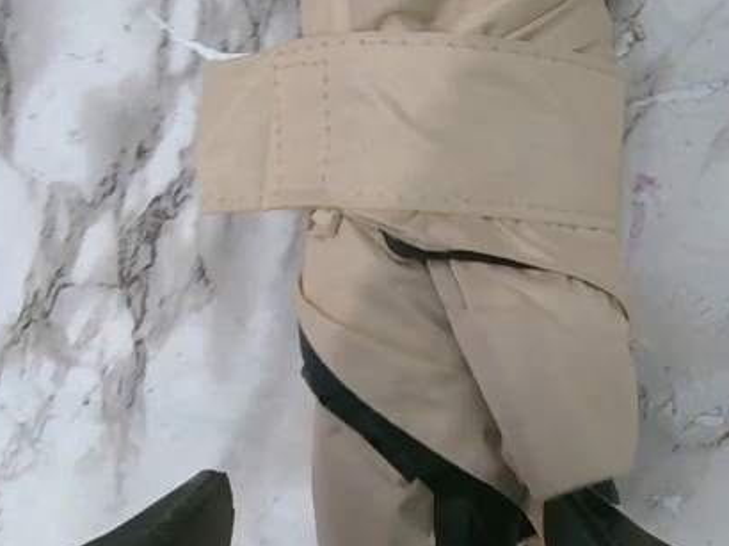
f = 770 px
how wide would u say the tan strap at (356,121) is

Looks like 2.9 cm.

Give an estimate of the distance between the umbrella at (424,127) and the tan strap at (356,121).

~1.2 cm

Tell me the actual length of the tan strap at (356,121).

I'd say 8.2 cm.

